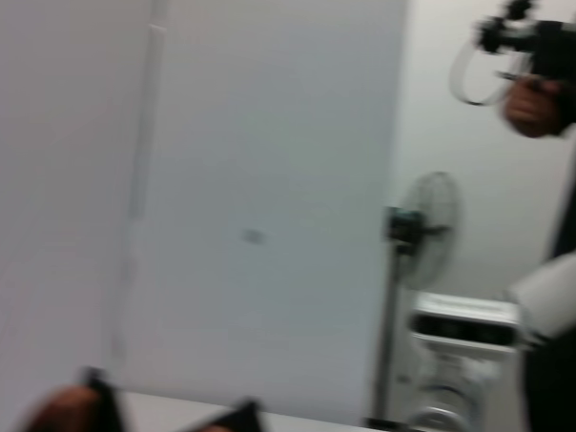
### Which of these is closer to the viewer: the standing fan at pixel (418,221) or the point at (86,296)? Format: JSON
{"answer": "point at (86,296)"}

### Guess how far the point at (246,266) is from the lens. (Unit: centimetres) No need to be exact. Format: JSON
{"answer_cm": 89}

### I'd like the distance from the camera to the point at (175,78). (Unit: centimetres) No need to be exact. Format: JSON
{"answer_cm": 89}

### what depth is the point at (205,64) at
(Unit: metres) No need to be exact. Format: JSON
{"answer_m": 0.89}

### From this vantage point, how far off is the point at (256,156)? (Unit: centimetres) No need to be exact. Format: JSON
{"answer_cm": 88}

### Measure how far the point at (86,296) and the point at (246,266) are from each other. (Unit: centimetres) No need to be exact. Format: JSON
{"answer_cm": 23}

